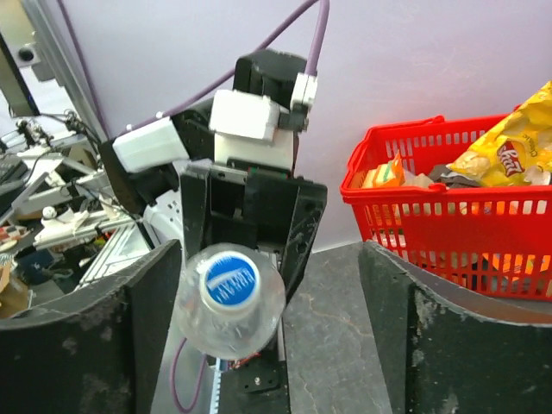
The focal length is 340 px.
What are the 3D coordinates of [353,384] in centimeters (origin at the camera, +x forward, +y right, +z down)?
(51.4, 12.1, 27.0)

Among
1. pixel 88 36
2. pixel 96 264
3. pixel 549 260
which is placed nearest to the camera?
pixel 549 260

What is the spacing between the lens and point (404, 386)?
99mm

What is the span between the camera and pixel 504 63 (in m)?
0.713

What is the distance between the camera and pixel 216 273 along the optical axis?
168 mm

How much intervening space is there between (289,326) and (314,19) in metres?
0.605

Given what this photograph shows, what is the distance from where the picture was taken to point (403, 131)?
29.47 inches

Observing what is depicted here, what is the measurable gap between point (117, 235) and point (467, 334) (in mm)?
1299

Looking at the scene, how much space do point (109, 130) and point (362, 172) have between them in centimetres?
55.8

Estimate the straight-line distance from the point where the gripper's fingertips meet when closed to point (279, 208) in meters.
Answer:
0.118

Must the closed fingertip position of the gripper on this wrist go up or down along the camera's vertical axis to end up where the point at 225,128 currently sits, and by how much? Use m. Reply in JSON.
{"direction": "up", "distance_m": 0.067}

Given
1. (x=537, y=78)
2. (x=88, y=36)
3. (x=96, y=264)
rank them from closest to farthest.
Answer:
(x=88, y=36) → (x=537, y=78) → (x=96, y=264)

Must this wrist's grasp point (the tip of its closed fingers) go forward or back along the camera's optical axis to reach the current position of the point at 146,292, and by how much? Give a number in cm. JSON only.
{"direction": "back", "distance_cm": 4.4}

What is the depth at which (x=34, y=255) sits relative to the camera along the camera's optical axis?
2601 millimetres

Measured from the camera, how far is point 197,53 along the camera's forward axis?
687 millimetres

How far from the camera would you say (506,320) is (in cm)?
6.4

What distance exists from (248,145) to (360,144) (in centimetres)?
50.8

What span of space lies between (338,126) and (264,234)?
54.4 centimetres

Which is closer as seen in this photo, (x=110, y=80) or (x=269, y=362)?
(x=269, y=362)

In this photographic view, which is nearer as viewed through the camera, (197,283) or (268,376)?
(197,283)

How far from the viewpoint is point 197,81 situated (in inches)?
27.97

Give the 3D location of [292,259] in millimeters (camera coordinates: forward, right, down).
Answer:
(255, 14, 38)

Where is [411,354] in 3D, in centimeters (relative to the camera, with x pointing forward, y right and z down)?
(9.3, 3.8, 4.0)

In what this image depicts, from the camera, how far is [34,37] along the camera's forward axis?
0.632 meters

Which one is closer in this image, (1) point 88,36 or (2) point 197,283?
(2) point 197,283

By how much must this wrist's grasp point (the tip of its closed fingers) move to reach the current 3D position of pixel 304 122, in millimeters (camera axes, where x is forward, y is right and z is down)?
(66, 21, -72)

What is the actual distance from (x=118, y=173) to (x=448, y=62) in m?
0.690
